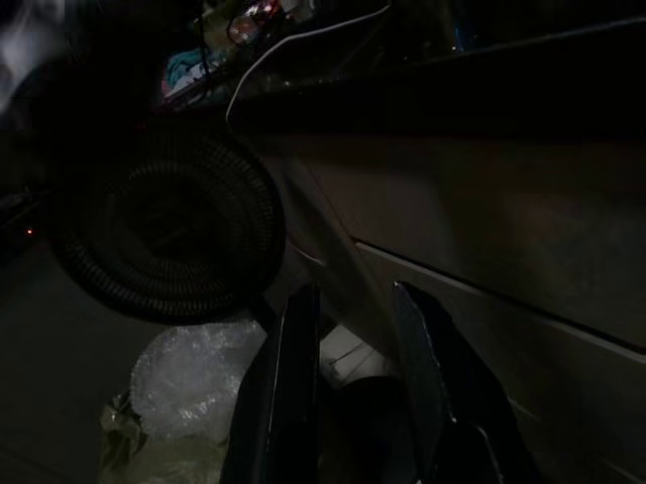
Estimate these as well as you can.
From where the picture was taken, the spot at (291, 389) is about 69 millimeters away.
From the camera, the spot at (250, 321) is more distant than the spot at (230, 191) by 125 millimeters.
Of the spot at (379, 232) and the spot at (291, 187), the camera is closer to the spot at (379, 232).
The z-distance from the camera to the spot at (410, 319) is 93 millimeters.
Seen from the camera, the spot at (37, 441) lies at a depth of 917 millimeters.
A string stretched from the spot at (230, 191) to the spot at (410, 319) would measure 528 millimeters.
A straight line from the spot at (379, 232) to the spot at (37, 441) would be 957 millimeters long.
